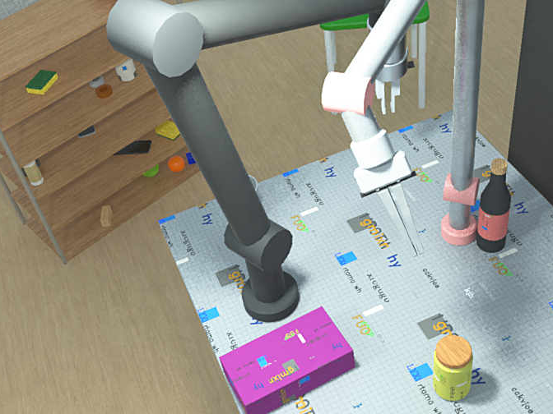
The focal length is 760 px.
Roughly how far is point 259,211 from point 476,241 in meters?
0.532

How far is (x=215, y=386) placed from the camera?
2.461 m

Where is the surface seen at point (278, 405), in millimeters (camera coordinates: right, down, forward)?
(4, 368, 1405)

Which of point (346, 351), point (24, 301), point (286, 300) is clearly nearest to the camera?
point (346, 351)

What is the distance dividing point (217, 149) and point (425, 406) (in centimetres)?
60.7

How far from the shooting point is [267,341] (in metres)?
1.445

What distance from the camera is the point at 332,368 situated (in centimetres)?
141.2

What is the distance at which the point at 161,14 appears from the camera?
99.2cm

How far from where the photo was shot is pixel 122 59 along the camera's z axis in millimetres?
2662

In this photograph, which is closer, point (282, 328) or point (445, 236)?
point (282, 328)

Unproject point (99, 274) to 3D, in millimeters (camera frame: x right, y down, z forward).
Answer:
(-663, 255, 2865)

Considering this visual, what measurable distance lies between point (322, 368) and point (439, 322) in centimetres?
26.5

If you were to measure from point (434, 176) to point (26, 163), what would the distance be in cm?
146.7

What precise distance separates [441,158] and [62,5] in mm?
1524

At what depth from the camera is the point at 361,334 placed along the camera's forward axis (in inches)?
59.00

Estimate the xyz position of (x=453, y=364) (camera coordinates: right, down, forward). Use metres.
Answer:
(0.303, 0.269, 1.290)

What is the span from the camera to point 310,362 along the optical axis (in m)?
1.399

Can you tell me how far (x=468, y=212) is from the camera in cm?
157.8

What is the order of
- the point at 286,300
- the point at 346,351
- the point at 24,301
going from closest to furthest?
the point at 346,351, the point at 286,300, the point at 24,301

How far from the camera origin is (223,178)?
1.247m

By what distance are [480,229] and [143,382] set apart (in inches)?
54.20
